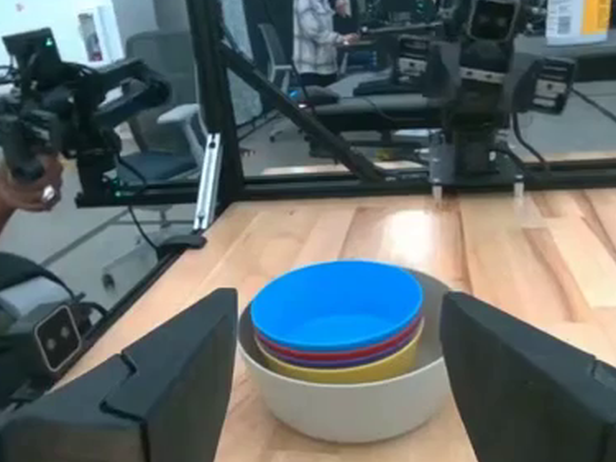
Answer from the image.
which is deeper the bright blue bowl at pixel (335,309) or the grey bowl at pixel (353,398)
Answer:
The bright blue bowl.
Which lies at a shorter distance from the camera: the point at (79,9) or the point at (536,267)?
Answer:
The point at (536,267).
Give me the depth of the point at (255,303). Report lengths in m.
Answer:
0.369 m.
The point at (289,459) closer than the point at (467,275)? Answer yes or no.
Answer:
Yes.
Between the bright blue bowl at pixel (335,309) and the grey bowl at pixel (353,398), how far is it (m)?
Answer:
0.103 m.
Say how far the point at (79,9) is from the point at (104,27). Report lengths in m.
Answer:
0.204 m.
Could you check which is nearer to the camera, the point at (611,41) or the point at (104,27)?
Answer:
The point at (611,41).
